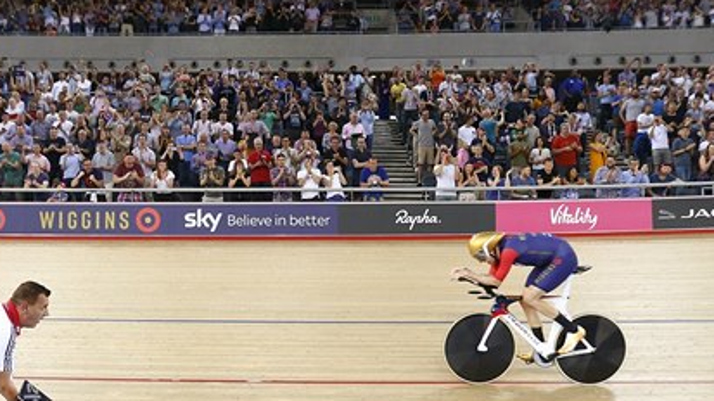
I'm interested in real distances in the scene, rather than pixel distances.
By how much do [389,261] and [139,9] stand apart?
13324 millimetres

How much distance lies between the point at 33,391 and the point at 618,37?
21081 millimetres

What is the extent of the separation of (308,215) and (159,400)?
9.10 metres

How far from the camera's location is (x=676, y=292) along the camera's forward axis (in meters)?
10.7

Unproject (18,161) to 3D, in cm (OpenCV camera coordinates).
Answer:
(-602, -69, 1600)

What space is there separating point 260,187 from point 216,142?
1.41m

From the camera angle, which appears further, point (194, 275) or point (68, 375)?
point (194, 275)

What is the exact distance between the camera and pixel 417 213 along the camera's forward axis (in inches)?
620

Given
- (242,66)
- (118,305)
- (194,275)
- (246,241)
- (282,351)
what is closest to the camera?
(282,351)

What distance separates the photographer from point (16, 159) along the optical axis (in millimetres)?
15954

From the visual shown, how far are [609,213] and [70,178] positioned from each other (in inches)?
375

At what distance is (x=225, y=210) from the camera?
1574cm

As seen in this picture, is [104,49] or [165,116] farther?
[104,49]

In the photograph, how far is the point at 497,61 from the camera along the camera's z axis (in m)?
23.6

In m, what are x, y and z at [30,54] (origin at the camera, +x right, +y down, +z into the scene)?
(-8.33, -3.72, 23.01)

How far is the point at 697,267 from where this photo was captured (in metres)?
12.5

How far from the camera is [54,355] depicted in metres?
8.03

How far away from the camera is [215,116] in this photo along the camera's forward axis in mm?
18259

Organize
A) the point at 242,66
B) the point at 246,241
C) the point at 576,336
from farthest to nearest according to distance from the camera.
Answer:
the point at 242,66, the point at 246,241, the point at 576,336

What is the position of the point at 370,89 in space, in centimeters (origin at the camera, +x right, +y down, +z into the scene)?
(31, -251, 2056)

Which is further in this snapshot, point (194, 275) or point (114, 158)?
point (114, 158)

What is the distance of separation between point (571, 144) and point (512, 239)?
1041cm

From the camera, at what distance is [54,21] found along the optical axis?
23.2 m
